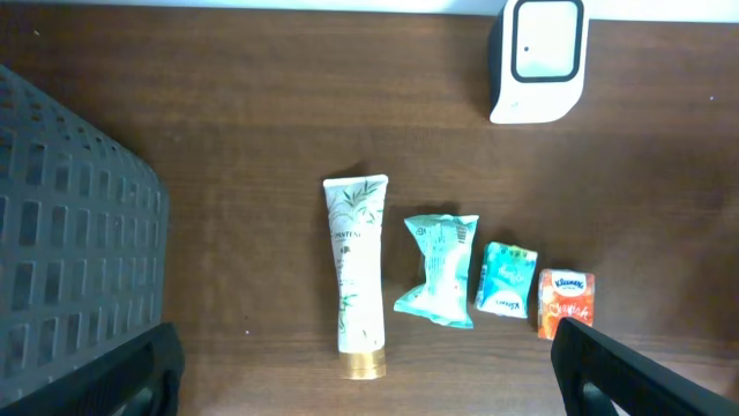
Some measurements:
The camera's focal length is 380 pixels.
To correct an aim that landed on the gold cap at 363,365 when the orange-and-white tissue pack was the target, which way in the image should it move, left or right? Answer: right
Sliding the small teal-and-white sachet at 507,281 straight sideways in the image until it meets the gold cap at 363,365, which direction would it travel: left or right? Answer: left
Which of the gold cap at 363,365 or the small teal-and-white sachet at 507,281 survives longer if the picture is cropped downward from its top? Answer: the gold cap
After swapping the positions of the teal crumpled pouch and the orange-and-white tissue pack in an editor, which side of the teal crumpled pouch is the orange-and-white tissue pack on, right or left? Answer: left
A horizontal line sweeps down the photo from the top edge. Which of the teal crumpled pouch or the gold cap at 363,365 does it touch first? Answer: the teal crumpled pouch
